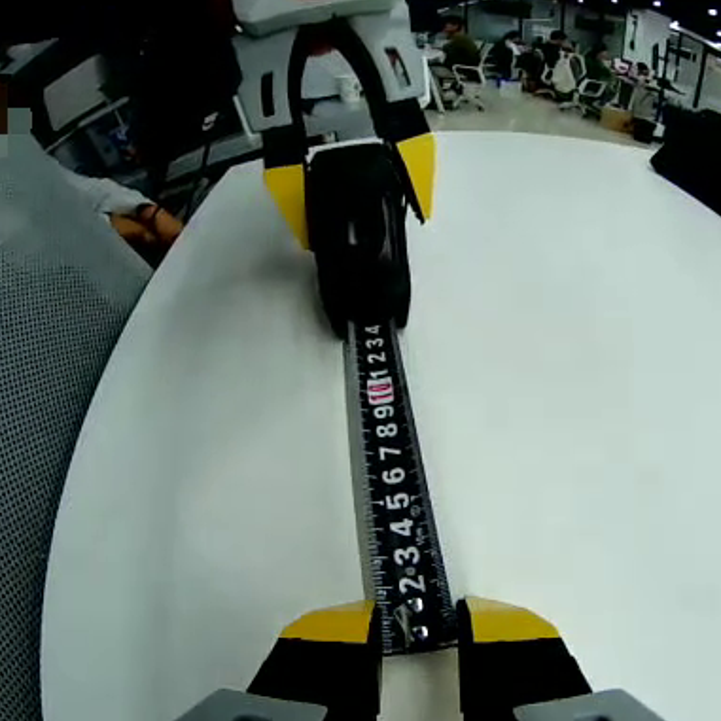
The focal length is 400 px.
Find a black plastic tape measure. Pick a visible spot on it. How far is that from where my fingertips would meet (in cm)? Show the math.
Where the fingertips would meet: at (420, 597), depth ≈ 12.5 cm
Black plastic tape measure: at (405, 564), depth ≈ 12.7 cm
Forward = object depth - fingertip depth = 12.7 - 12.5 = 0.2 cm
Right of the fingertips ≈ -0.5 cm
Down from the fingertips ≈ -1.2 cm
Distance = sqrt(forward^2 + right^2 + down^2) = sqrt(0.2^2 + (-0.5)^2 + (-1.2)^2) = 1.3 cm
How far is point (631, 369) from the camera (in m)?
0.182
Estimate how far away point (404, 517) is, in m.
0.136
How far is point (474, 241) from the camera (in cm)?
25.7
